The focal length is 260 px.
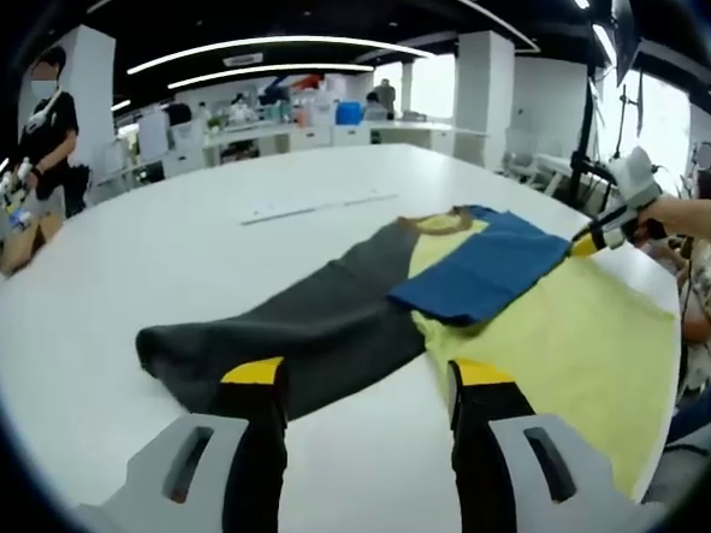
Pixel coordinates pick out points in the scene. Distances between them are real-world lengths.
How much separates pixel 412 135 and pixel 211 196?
8.918 feet

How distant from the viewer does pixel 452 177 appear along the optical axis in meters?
0.607

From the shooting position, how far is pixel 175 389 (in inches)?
5.69

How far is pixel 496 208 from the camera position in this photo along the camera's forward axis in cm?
44.2

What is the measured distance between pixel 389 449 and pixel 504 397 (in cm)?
9.9

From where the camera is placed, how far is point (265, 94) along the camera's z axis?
182.31 inches

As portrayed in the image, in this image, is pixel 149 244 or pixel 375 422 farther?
pixel 149 244

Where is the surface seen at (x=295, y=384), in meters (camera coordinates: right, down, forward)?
(-0.044, 0.085, 0.168)

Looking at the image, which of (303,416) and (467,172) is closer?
(303,416)

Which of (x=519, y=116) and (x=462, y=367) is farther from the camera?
(x=519, y=116)

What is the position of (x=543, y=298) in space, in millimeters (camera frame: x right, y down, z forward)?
(209, 39, 228)

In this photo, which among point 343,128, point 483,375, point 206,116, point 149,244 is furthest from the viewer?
point 206,116

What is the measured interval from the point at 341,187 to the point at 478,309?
1.285 ft

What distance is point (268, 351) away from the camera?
184 mm

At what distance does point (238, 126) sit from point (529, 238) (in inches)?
220.04

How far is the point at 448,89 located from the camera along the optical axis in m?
3.748

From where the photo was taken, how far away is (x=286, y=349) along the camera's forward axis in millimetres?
188

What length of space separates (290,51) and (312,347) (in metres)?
6.182

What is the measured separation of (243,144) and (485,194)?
15.571 ft

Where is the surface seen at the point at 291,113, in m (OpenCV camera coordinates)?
(-1.400, -3.237, 4.636)

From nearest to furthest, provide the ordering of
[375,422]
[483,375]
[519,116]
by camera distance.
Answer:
[483,375], [375,422], [519,116]

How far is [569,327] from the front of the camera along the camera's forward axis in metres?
0.189

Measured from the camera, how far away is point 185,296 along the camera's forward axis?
238 millimetres
